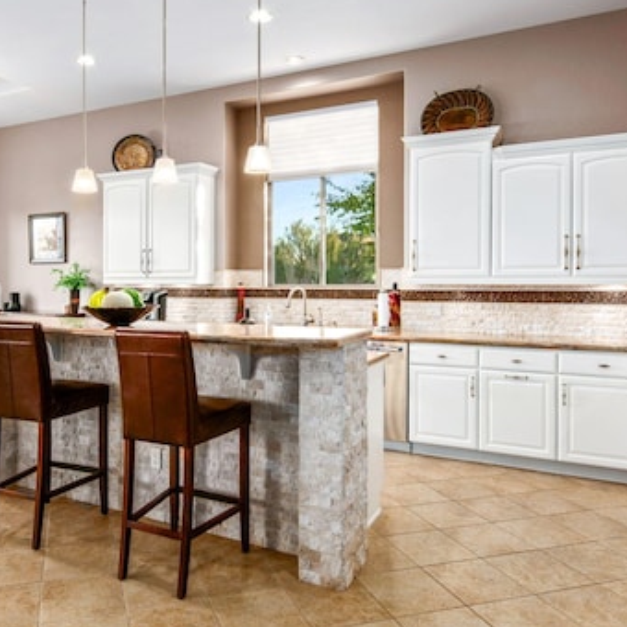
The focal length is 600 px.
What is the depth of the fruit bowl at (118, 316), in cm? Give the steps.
Opposite edges: (84, 310), (152, 308)
Real size ≈ 33.5 cm
Size in the image = sqrt((152 - 84)^2 + (310 - 308)^2) = 68 px
Distance from the camera = focal length * real size / size in the image = 600 * 33.5 / 68 = 295.6 cm
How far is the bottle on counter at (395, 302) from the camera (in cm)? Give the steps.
Opposite edges: (394, 282), (395, 328)
Real size ≈ 37.3 cm
Size in the image = sqrt((395 - 394)^2 + (328 - 282)^2) = 46 px
Distance from the camera = focal length * real size / size in the image = 600 * 37.3 / 46 = 486.5 cm
